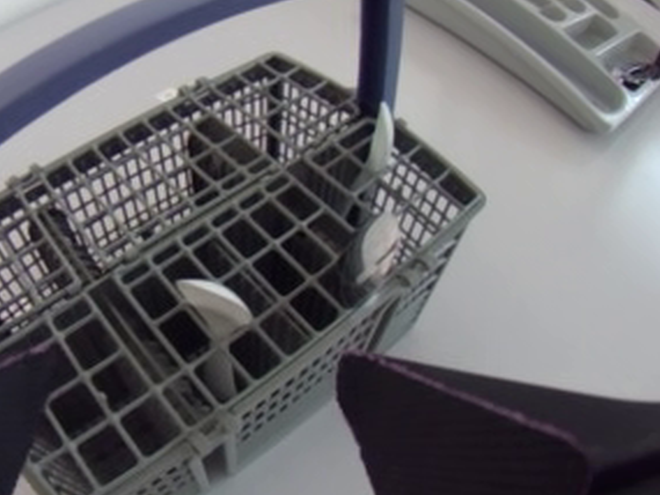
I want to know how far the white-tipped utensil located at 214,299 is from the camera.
0.166 meters from the camera.
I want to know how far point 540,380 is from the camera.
0.317 meters from the camera.
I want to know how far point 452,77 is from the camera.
0.497 meters from the camera.
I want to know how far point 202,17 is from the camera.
0.137 meters from the camera.
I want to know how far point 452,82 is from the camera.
0.491 meters from the camera.
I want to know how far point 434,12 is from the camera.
0.546 meters from the camera.
